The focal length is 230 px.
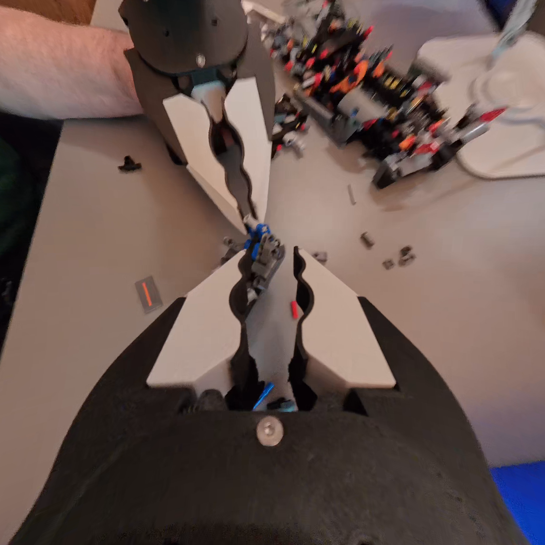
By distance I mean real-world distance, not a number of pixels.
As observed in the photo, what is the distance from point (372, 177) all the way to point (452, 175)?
0.087 m

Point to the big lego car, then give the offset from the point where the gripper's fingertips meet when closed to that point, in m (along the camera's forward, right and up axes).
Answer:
(368,97), offset (0.071, 0.093, 0.156)

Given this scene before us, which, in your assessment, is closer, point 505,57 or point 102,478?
point 102,478

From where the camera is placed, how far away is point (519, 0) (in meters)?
0.248

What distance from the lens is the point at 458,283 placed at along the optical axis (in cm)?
21.2

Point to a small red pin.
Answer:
[293,309]

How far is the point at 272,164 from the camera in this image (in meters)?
0.257

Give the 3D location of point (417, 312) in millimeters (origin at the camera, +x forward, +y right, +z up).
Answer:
(205, 130, -36)

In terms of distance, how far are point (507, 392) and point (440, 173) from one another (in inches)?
8.51

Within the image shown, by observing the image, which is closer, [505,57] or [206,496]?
[206,496]

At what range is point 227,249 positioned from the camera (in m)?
0.226

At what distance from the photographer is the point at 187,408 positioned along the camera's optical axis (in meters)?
0.060

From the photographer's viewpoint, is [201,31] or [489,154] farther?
[489,154]

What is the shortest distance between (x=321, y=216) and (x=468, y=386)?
7.58 inches

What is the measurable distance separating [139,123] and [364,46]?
0.319 metres

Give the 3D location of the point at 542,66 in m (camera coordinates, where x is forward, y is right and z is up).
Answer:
(0.290, 0.342, 0.262)

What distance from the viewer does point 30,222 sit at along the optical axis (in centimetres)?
25.7

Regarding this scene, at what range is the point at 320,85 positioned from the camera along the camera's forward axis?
27.4 centimetres

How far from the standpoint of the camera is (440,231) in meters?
0.229
